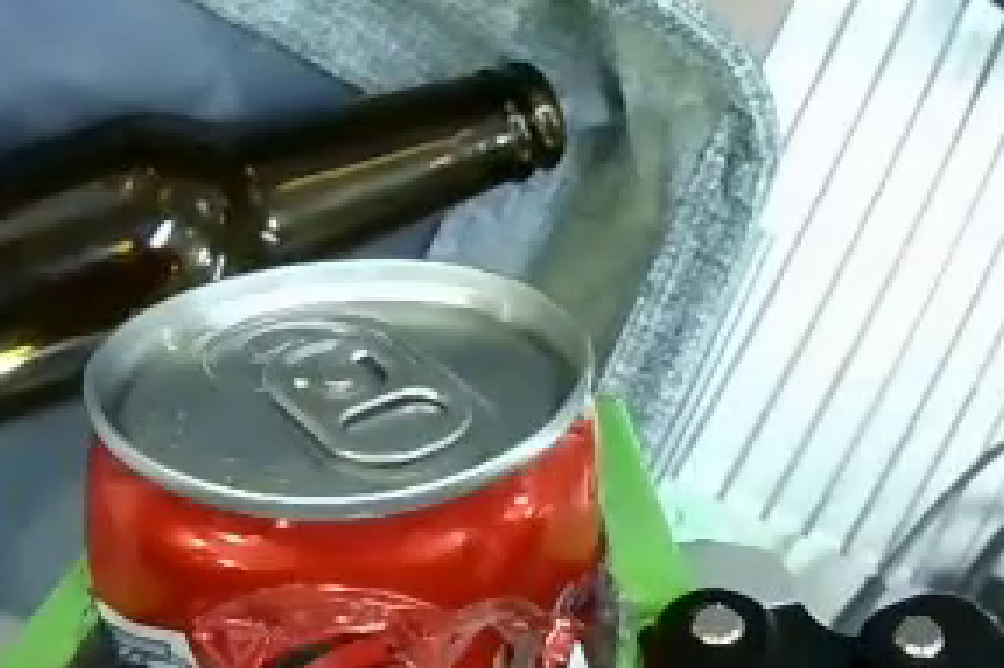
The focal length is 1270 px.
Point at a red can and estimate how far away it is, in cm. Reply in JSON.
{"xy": [344, 540], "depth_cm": 11.2}
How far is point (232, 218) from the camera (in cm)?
24.4
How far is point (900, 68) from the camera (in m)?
0.527
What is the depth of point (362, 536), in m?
0.112
